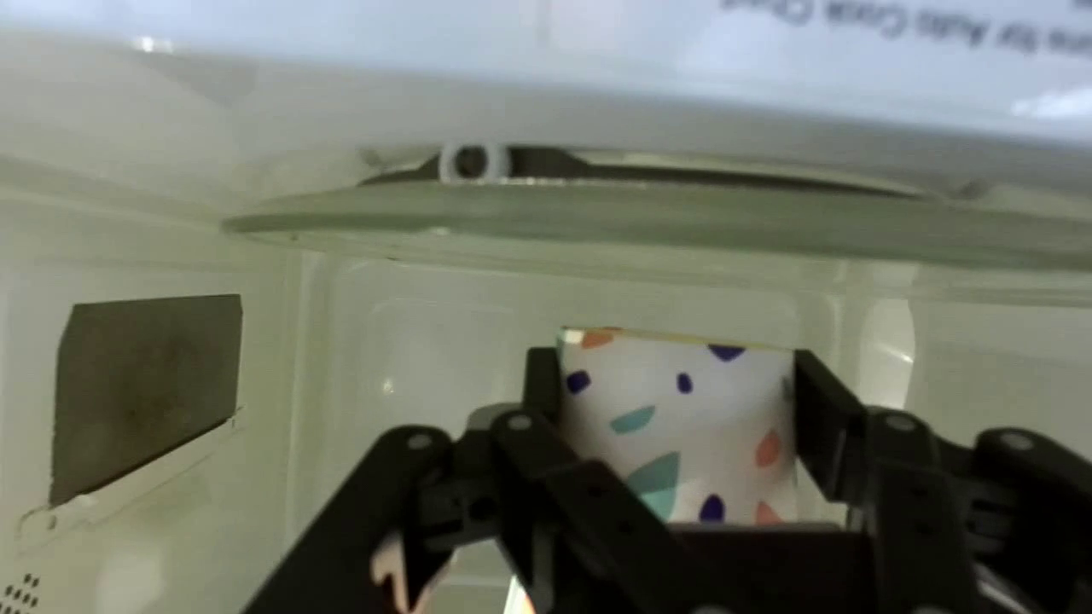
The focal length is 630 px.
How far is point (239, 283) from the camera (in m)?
0.261
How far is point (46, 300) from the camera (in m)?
0.150
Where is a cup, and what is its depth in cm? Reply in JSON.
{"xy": [683, 436], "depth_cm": 13.1}
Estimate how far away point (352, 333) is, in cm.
36.7
